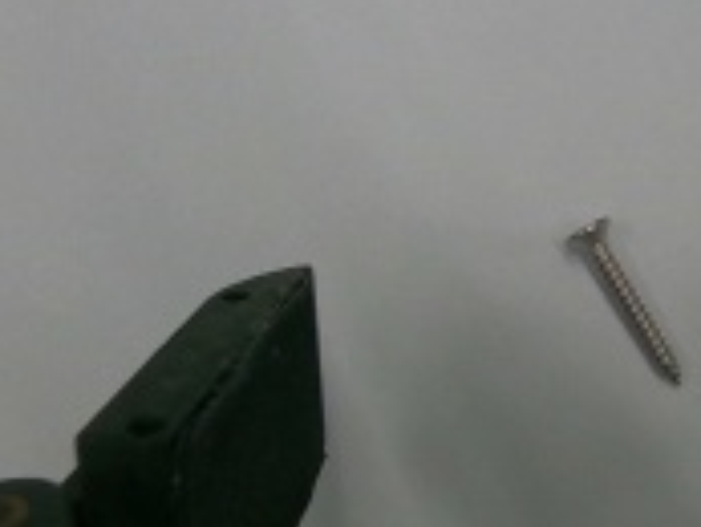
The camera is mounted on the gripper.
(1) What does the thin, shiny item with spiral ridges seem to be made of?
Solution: Metal
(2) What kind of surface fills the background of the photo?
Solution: A plain, smooth, light grey or white surface
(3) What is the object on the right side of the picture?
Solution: It is a silver screw with a pointed tip.
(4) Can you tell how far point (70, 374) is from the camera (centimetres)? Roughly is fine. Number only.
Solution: 13
